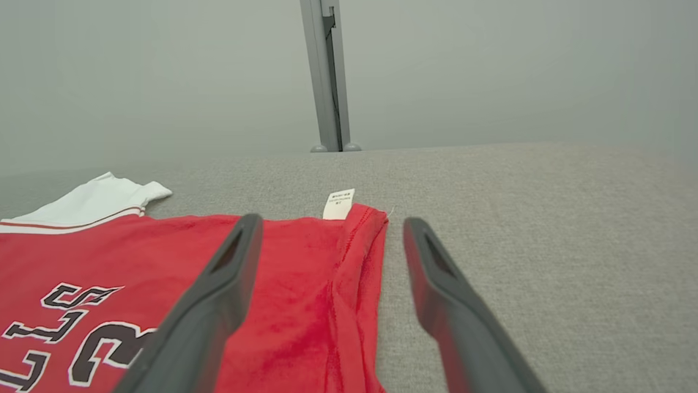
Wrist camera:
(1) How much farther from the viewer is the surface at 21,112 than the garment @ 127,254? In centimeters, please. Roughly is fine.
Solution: around 50 centimetres
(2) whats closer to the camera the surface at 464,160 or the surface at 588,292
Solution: the surface at 588,292
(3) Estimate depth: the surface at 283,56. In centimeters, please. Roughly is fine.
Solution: around 67 centimetres
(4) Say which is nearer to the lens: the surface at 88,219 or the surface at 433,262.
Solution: the surface at 433,262
